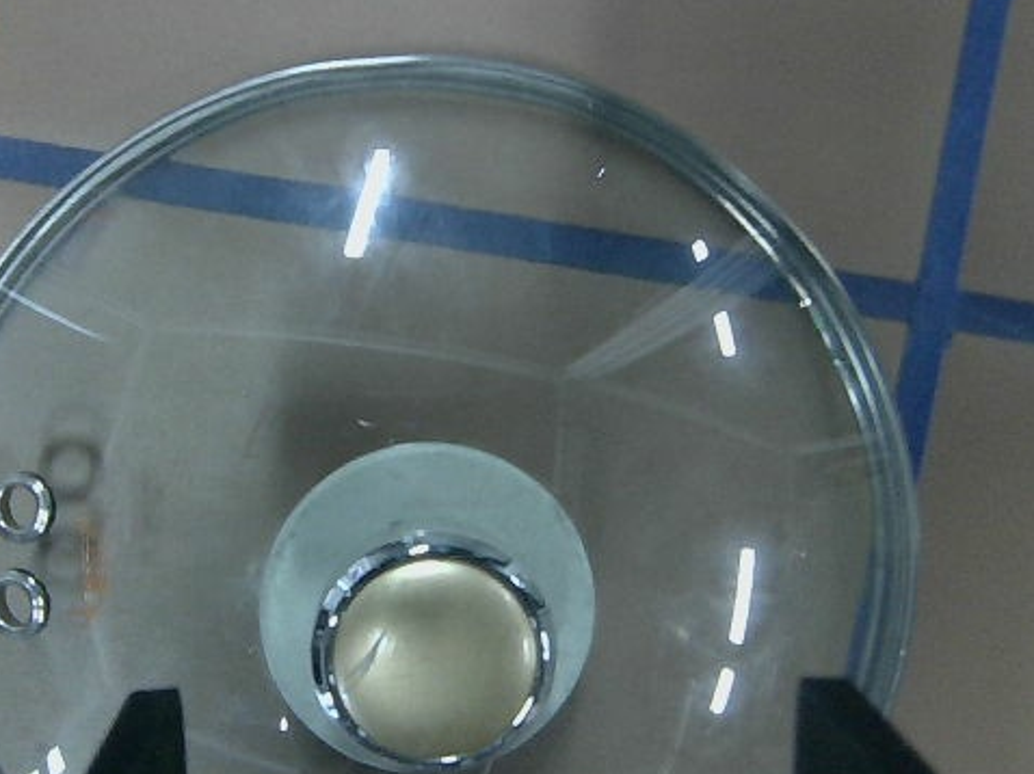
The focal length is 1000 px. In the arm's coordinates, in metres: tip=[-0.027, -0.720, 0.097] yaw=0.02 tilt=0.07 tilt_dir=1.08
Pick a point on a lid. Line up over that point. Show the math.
Lid: pixel (409, 411)
Going straight down, the gripper lands at: (473, 680)
Error right in the image ≈ -0.008 m
Error up in the image ≈ 0.039 m
Image right, in the arm's axes = (cos(yaw), sin(yaw)) = (cos(0.02), sin(0.02)) = (1.000, 0.020)
Image up, in the arm's axes = (-sin(yaw), cos(yaw)) = (-0.020, 1.000)
Move = error right × image right + error up × image up = -0.008 × (1.000, 0.020) + 0.039 × (-0.020, 1.000) = (-0.009, 0.039) m
Target = tip + move = (-0.027, -0.720) + (-0.009, 0.039) = (-0.036, -0.681) m
Length of the move = √((-0.009)² + 0.039²) = 0.040 m
Already lined up (within 0.02 m)? 0.040 ≥ 0.02, so no
